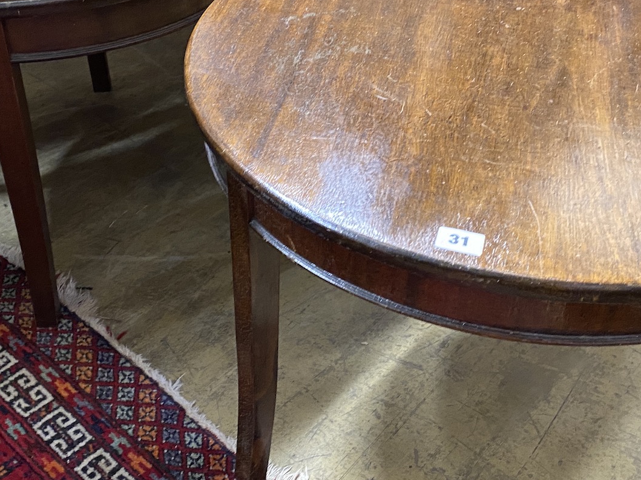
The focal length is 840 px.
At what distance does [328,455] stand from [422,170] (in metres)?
0.66

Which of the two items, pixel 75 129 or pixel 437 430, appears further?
pixel 75 129

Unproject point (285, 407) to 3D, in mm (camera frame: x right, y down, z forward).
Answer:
(-58, 271, 1388)

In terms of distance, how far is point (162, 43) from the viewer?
227 cm

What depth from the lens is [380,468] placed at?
1.30m

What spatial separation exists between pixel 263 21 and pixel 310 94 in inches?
6.3

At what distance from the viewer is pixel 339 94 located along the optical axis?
887 millimetres

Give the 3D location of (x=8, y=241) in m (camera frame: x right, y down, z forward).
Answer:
(-0.63, 0.00, 1.66)

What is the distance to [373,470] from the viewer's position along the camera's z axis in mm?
1301

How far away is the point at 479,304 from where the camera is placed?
77cm

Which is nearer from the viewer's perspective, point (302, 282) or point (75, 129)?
point (302, 282)

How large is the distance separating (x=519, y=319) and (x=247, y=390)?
47 centimetres

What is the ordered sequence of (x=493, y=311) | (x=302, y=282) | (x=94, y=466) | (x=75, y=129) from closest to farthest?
(x=493, y=311), (x=94, y=466), (x=302, y=282), (x=75, y=129)

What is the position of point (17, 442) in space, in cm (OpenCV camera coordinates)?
(-47, 31, 130)

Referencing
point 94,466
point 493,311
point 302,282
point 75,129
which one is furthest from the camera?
point 75,129

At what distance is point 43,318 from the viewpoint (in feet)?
4.83

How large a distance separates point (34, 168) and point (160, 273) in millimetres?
394

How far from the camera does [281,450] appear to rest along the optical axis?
1.32 metres

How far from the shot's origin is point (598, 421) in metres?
1.39

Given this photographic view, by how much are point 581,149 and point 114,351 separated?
3.01ft

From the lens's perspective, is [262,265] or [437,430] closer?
[262,265]

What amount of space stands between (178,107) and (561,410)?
115cm

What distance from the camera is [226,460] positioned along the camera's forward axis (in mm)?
1296
